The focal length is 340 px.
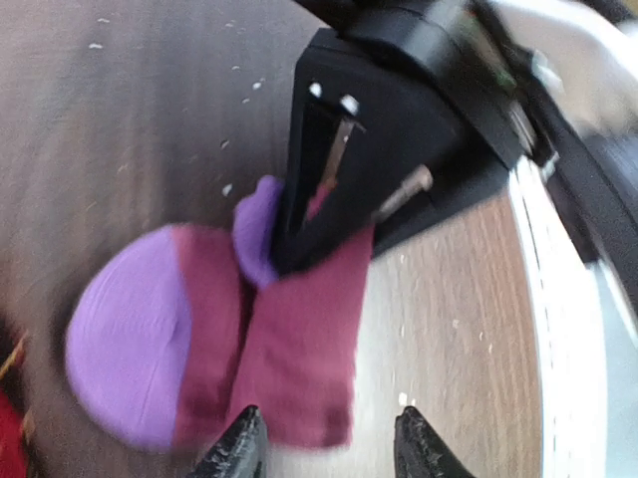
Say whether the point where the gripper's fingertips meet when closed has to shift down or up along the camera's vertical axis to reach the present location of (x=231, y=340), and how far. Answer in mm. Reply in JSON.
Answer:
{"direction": "up", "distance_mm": 20}

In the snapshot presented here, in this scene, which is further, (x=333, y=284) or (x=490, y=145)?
(x=333, y=284)

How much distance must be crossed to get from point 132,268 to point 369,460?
125 mm

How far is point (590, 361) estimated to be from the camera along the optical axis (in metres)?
0.227

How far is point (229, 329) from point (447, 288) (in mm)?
116

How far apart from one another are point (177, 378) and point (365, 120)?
3.99 inches

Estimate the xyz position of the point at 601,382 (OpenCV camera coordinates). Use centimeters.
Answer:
(26.4, 12.9, 23.2)

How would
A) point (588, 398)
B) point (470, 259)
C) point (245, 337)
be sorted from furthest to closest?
point (588, 398)
point (470, 259)
point (245, 337)

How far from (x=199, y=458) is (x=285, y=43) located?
0.700 feet

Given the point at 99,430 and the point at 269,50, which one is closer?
the point at 99,430

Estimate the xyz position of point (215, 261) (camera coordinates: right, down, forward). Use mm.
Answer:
(-39, 4, 113)

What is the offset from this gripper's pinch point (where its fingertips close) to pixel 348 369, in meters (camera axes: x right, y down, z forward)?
(0.006, -0.012, 0.015)

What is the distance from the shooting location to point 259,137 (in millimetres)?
149

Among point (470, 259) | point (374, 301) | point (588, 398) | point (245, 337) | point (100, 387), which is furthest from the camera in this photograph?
point (588, 398)

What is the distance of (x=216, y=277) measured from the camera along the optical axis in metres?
0.112

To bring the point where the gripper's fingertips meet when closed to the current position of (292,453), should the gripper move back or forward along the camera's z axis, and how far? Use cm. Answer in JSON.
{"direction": "forward", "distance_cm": 2.5}

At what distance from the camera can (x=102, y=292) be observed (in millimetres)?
87

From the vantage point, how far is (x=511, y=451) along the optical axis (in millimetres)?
167

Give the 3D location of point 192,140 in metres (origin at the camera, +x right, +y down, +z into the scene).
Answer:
(-0.059, -0.048, 0.135)

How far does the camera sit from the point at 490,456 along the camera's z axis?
15.9cm

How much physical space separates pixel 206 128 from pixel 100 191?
2.16 inches

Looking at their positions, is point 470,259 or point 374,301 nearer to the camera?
point 374,301

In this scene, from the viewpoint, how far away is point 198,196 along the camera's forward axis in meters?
0.130

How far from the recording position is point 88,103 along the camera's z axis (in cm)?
11.6

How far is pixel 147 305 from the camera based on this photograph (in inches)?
3.84

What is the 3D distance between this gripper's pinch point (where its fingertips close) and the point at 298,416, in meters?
0.014

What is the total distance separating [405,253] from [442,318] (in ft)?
0.131
